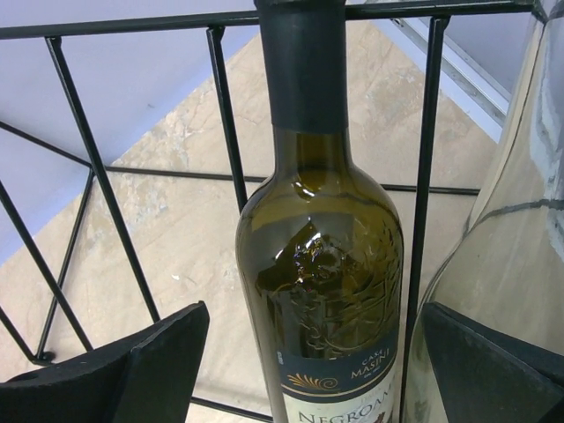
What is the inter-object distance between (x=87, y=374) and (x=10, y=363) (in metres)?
0.425

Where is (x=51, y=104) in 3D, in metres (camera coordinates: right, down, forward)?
(-0.191, -0.089, 0.339)

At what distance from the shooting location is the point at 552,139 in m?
0.107

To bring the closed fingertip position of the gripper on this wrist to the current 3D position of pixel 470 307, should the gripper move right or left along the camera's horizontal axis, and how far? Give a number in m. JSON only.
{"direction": "right", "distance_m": 0.061}

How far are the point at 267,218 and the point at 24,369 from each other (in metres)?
0.394

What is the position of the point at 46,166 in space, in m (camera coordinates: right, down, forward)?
(-0.222, -0.043, 0.384)

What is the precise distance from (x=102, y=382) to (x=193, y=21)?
13.1 cm

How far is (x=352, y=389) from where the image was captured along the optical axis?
16.7 centimetres

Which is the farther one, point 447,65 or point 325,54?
point 447,65

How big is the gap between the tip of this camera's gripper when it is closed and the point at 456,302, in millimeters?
57

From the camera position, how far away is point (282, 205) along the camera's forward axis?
136mm

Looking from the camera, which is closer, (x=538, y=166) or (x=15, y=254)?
(x=538, y=166)

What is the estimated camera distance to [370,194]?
0.452 feet

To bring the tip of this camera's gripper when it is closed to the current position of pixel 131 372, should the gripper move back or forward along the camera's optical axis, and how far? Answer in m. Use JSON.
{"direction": "back", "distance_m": 0.056}

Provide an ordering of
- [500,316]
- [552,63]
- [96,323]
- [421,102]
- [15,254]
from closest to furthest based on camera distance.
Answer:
[552,63] < [500,316] < [421,102] < [96,323] < [15,254]

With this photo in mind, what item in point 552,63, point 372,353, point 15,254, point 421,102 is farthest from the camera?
point 15,254

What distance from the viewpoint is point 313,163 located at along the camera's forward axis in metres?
0.127

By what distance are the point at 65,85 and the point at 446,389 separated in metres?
0.209

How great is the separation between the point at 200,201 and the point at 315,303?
248 millimetres

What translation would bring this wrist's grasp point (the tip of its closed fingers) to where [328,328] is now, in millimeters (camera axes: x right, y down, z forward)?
(5, 7, 0)

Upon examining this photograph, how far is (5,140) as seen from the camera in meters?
0.342

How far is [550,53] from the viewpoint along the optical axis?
0.326 ft

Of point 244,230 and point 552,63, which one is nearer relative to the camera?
point 552,63

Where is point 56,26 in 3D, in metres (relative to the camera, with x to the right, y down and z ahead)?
(-0.098, -0.080, 0.177)

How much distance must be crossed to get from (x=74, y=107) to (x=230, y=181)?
173 millimetres

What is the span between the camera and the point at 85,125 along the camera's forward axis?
8.02 inches

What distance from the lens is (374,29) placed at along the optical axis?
0.341 metres
